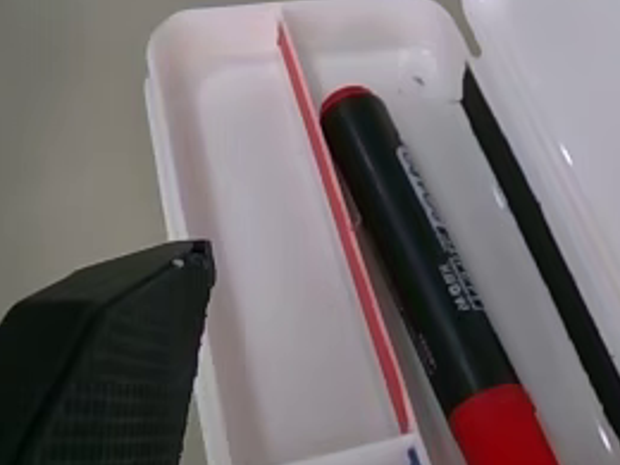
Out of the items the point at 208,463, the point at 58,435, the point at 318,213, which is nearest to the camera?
the point at 58,435

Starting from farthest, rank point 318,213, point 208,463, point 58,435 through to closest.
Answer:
point 318,213, point 208,463, point 58,435

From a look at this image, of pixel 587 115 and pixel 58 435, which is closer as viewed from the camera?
pixel 58 435

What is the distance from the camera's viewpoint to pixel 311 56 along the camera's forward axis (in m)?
0.270

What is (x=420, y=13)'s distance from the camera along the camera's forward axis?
0.267m

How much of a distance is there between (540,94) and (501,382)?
0.267 feet

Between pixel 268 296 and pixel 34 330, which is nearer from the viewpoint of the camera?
pixel 34 330

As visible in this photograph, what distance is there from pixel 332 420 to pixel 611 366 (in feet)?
0.213

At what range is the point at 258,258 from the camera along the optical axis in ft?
0.776

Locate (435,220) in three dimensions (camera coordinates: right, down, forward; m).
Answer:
(0.030, -0.003, 0.227)

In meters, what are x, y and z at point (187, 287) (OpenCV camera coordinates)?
(-0.012, 0.005, 0.097)

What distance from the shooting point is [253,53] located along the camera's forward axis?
10.47 inches

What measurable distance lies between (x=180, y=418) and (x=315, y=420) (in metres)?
0.123

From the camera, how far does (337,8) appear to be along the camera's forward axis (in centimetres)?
26.1

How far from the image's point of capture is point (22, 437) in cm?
6.6

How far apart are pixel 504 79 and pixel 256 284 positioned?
0.085m

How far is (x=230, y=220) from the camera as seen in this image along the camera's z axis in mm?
241

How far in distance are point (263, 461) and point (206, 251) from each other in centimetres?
11.6

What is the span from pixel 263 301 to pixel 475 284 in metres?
0.053

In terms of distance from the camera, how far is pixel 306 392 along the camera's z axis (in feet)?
0.717

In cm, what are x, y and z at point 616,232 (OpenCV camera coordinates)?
(7.3, 0.0, 21.7)

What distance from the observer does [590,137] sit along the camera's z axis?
0.739ft

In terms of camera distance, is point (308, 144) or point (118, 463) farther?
point (308, 144)
